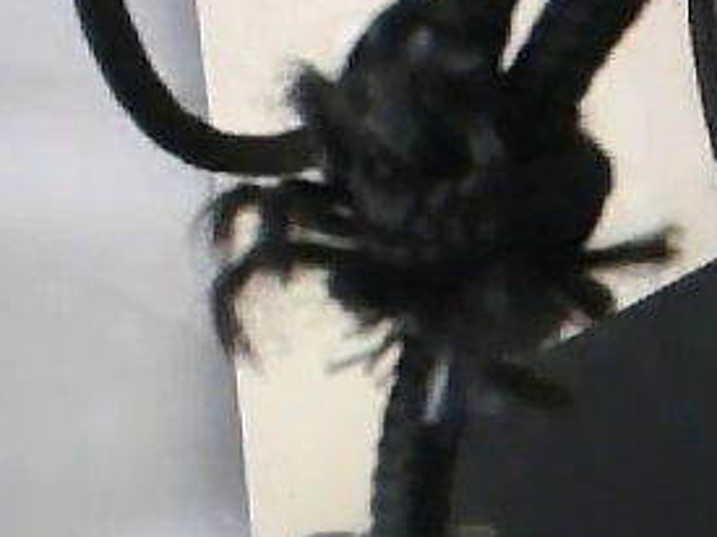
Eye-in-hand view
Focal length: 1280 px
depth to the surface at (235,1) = 501 millimeters
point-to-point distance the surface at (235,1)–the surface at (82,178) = 90 millimeters
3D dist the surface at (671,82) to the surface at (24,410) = 258 millimeters
